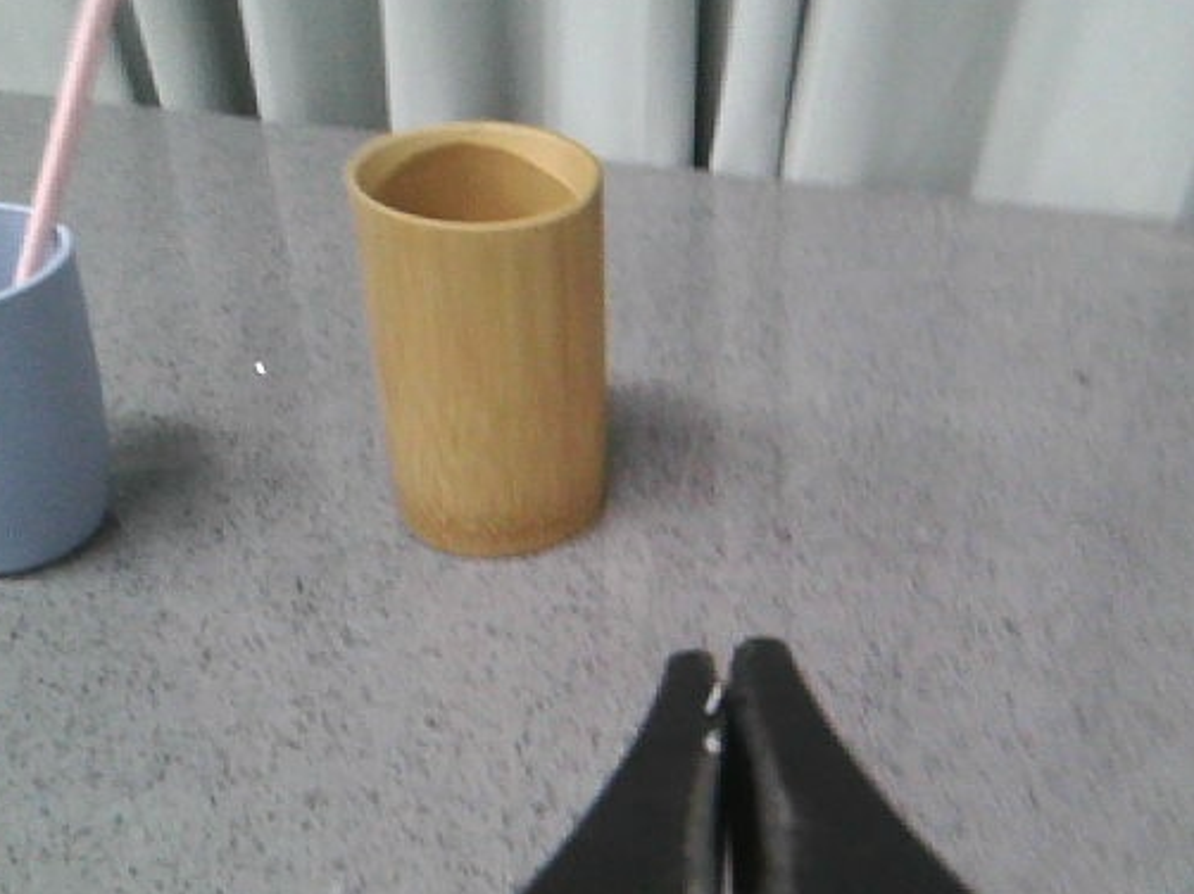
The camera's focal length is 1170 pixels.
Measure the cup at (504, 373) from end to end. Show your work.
Real size ≈ 14.8 cm
Edge pixels: (465, 124), (532, 549)
Size in the image = √((532 − 465)² + (549 − 124)²) = 430 px
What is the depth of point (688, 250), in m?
0.620
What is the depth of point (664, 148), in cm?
71.0
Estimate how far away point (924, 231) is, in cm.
65.7
